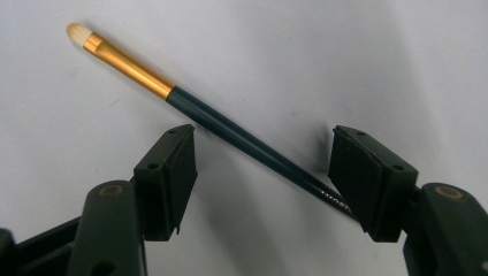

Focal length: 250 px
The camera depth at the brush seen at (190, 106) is 3.7 inches.
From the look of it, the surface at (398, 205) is 2.6 inches from the camera.
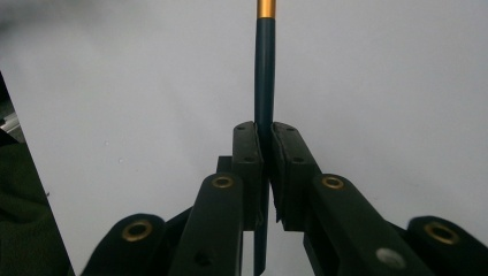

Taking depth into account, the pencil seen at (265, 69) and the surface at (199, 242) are 2.1 inches apart.
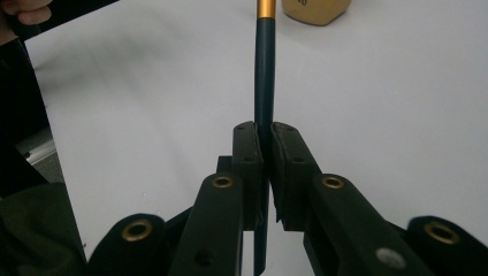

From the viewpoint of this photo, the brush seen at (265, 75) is 3.2 inches away.
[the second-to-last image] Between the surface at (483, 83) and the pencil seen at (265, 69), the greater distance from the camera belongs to the surface at (483, 83).
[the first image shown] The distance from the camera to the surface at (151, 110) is 3.9 inches.
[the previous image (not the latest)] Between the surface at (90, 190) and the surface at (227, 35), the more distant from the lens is the surface at (227, 35).
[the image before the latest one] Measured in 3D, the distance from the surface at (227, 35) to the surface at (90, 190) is 6.8 inches.
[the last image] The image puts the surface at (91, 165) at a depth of 8.8 inches.
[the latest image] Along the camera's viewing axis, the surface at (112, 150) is 9.1 inches out.
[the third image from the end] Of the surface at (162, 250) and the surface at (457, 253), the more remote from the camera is the surface at (162, 250).
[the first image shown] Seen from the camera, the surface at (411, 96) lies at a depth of 4.1 inches.
